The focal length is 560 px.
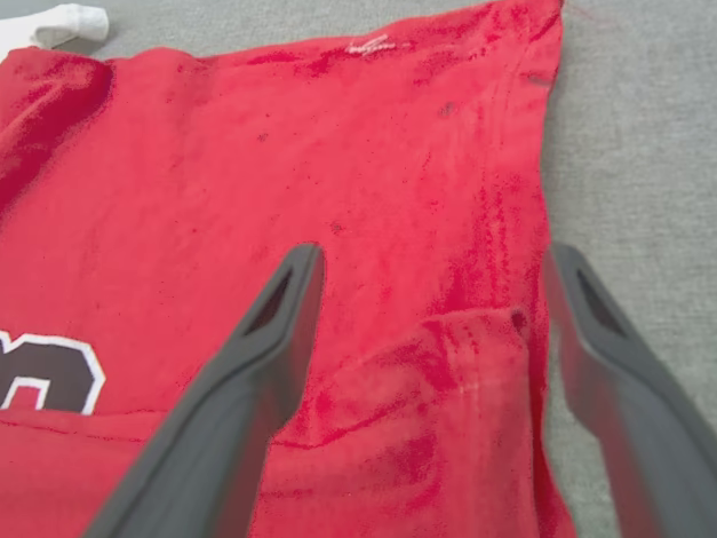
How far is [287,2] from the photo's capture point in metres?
0.285

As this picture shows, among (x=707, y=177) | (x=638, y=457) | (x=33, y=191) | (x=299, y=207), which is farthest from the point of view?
(x=33, y=191)

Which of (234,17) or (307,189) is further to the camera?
(234,17)

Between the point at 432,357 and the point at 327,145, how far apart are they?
0.330ft

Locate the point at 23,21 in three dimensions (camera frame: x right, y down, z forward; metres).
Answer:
(-0.183, -0.136, 0.317)

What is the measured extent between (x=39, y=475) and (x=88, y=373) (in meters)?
0.034

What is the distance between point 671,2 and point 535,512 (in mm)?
200

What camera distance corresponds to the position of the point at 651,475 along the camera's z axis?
6.3 cm

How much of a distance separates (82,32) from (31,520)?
255 mm

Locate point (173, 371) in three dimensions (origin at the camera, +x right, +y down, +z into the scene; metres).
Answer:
(-0.054, 0.030, 0.176)

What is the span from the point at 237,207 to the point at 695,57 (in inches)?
6.85

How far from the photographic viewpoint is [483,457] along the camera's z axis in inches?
5.03

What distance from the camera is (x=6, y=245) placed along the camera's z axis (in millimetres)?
230

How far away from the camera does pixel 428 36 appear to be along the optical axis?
21.8cm

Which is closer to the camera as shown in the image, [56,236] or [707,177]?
[707,177]

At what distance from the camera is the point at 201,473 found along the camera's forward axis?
69 mm

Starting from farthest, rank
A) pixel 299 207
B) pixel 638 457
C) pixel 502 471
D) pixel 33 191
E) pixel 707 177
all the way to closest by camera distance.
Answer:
pixel 33 191, pixel 299 207, pixel 707 177, pixel 502 471, pixel 638 457

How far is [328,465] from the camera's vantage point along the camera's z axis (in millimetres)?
143

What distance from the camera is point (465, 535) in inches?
4.86

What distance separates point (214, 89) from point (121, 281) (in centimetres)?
9.7

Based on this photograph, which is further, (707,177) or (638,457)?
(707,177)

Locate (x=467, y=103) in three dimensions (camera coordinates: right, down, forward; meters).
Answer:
(0.039, -0.059, 0.193)

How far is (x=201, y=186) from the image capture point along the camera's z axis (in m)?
0.216
